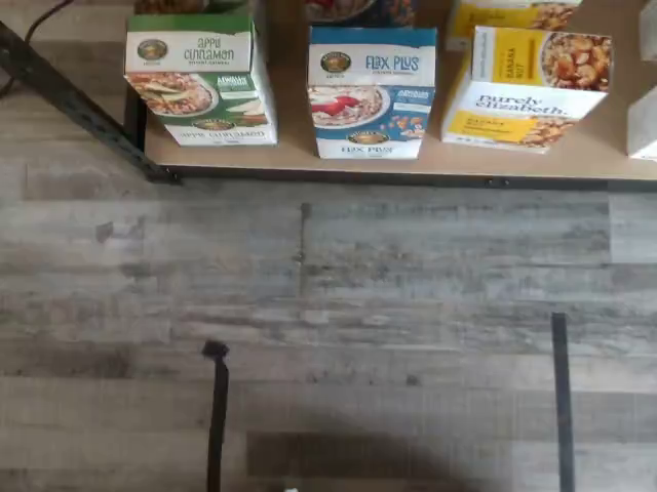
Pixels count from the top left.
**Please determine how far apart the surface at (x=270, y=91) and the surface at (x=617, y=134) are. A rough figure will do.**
about 438 mm

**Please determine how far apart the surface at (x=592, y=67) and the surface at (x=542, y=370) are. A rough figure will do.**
about 406 mm

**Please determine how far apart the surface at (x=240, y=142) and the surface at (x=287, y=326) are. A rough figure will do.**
about 255 mm

